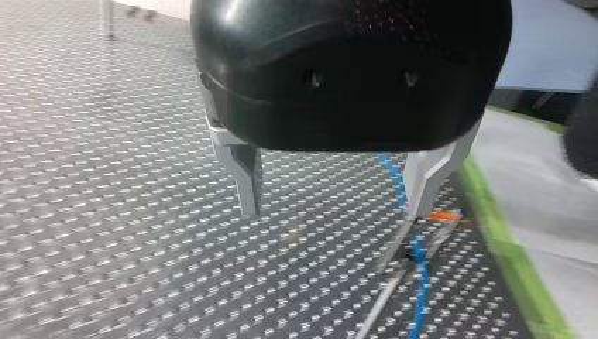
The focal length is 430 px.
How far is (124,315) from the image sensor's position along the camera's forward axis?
0.323 m

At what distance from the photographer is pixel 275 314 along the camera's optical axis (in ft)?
1.179

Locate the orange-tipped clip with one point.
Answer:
[443, 216]

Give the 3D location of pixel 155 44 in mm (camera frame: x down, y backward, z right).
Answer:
(-223, -694, -239)

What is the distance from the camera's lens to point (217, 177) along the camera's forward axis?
0.478m

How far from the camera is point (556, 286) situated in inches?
19.28

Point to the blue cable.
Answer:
(418,254)

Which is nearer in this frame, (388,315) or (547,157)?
(388,315)

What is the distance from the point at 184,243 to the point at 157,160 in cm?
12.4

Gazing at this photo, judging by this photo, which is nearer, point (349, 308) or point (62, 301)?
point (62, 301)

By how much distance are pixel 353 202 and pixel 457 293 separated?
5.88 inches

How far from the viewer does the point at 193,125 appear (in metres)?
0.545

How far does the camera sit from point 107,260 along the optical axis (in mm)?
357

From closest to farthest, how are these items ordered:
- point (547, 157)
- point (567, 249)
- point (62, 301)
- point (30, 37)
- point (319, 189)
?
point (62, 301)
point (319, 189)
point (567, 249)
point (30, 37)
point (547, 157)

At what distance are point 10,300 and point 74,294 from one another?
0.041 metres

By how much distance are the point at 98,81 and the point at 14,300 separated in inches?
13.37

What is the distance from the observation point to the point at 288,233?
0.437 metres

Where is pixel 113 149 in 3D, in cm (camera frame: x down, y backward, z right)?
(-3.7, -46.7, -20.7)

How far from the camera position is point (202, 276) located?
0.370 m
